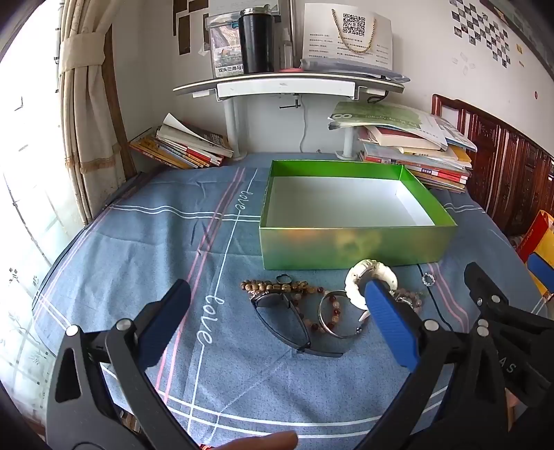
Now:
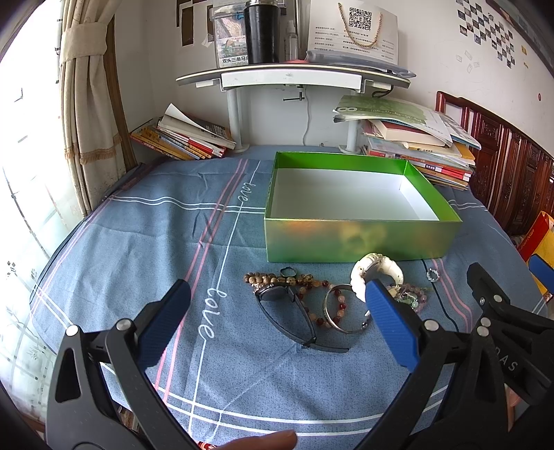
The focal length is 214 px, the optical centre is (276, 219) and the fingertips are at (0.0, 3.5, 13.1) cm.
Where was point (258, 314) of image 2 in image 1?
[255, 320]
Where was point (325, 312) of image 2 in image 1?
[320, 317]
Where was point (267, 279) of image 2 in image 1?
[263, 286]
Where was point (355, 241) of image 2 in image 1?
[350, 247]
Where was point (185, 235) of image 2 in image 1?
[184, 243]
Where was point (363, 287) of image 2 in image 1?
[357, 292]
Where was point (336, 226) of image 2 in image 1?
[330, 234]
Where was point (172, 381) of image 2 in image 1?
[172, 384]
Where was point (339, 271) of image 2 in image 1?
[334, 277]
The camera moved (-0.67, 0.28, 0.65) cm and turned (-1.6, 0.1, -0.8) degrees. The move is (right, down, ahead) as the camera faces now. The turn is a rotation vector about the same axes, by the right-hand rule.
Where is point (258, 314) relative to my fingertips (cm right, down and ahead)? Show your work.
Match in image 1: (255, 320)
Lens distortion: small
Corrected for the turn = (255, 320) rotated by (1.6, -0.1, 0.8) degrees = (254, 313)
Disparity in x = 254 − 258 = -4 px, too small to triangulate
Estimated depth ≈ 21.7 cm
Right of the camera ≈ -2.0 cm
Down from the camera ≈ 10.4 cm
From the fingertips = (right, down, depth) − fingertips = (-2.0, 10.4, 21.7) − (0.0, 3.5, 13.1) = (-2.0, 6.9, 8.6) cm
Is that point where the fingertips would close? no
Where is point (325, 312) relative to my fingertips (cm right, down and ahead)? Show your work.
Match in image 1: (320, 317)
Lens distortion: small
Corrected for the turn = (320, 317) rotated by (1.6, -0.1, 0.8) degrees = (318, 310)
Disparity in x = 318 − 325 = -7 px, too small to triangulate
Estimated depth ≈ 20.6 cm
Right of the camera ≈ 5.2 cm
Down from the camera ≈ 9.7 cm
From the fingertips = (right, down, depth) − fingertips = (5.2, 9.7, 20.6) − (0.0, 3.5, 13.1) = (5.2, 6.2, 7.5) cm
Is that point where the fingertips would close? no
